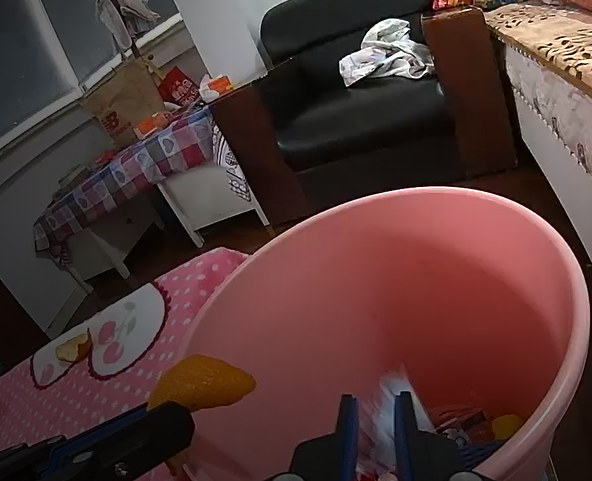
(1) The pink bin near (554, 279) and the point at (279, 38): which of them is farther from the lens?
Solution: the point at (279, 38)
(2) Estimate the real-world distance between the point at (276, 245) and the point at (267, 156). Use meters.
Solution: 1.10 meters
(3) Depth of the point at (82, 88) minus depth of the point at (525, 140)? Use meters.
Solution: 1.24 meters
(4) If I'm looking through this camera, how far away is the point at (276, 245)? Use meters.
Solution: 0.29 meters
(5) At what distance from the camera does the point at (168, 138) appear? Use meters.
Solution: 1.44 meters
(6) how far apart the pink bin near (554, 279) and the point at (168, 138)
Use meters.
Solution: 1.46 meters
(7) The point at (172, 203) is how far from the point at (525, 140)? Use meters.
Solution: 1.34 meters
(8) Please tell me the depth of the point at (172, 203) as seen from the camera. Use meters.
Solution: 1.66 meters
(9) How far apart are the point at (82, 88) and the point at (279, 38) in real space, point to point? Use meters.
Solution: 1.49 meters
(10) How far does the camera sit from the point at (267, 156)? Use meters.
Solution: 1.35 meters
